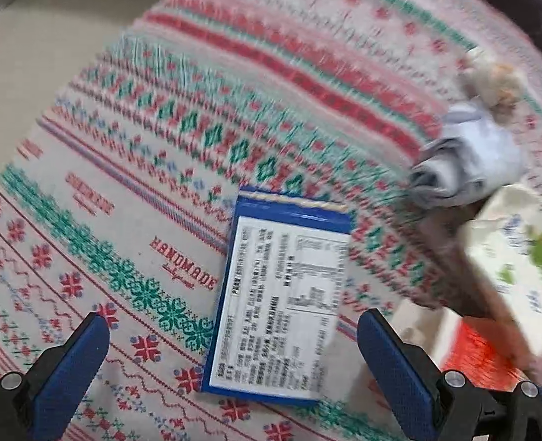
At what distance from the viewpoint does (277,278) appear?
5.44 inches

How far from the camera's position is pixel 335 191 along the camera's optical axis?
0.17m

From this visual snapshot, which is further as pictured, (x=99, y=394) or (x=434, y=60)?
(x=434, y=60)

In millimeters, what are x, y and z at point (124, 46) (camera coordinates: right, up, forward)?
(-104, 130, 183)

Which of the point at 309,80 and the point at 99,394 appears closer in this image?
the point at 99,394

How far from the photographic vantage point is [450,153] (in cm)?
14.0

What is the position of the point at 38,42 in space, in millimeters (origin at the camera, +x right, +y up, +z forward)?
(-549, 451, 502)

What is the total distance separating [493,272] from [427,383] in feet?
0.31

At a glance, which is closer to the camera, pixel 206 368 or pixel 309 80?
pixel 206 368

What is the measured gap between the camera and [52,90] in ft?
1.55

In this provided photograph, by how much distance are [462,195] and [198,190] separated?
5.50 inches

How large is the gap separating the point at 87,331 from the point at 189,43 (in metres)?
0.19

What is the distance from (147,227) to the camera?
0.16 metres

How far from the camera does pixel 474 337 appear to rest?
0.365ft

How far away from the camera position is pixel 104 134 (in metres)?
0.16

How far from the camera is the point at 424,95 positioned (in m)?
0.20

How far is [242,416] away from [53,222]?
0.15 m

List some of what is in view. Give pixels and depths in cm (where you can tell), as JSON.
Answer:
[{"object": "red cup", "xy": [475, 349], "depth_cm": 10.8}, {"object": "cream cup", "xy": [530, 269]}, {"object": "patterned tablecloth", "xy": [149, 179], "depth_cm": 16.1}, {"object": "flat blue-and-white packet", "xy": [282, 302], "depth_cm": 13.6}]
